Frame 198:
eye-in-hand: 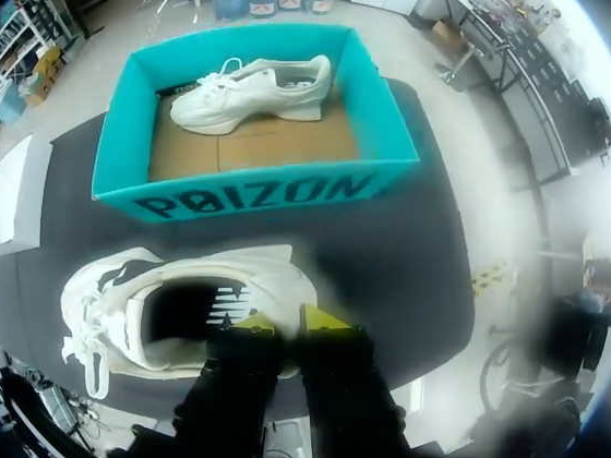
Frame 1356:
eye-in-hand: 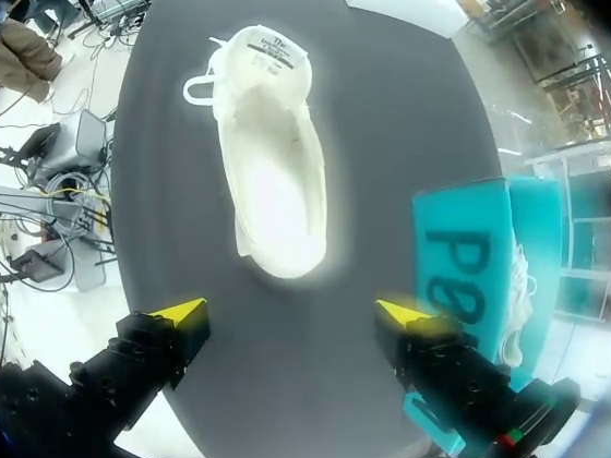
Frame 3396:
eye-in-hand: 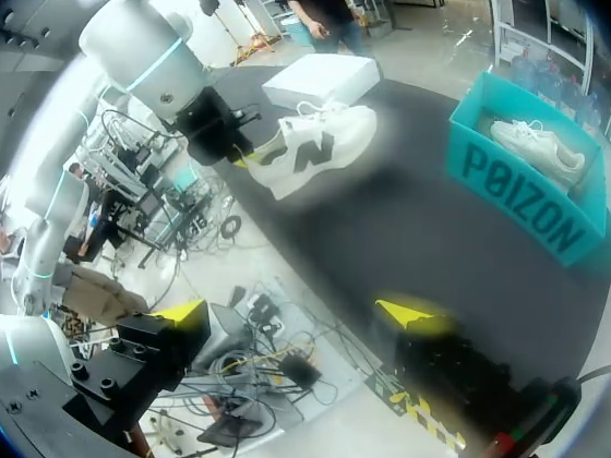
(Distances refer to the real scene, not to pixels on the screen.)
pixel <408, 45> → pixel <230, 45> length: 347 centimeters
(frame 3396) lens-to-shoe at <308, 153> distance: 41 centimeters
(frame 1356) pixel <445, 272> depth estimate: 24 centimeters
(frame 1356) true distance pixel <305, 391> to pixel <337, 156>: 33 centimeters
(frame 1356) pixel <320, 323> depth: 27 centimeters
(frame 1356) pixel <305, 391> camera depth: 27 centimeters
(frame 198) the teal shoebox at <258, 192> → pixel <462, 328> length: 51 centimeters
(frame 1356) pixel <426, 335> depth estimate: 7 centimeters
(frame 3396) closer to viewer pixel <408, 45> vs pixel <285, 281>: Pixel <285, 281>
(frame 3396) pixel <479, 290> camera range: 34 centimeters
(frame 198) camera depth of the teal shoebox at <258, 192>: 28 centimeters
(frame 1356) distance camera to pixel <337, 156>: 28 centimeters
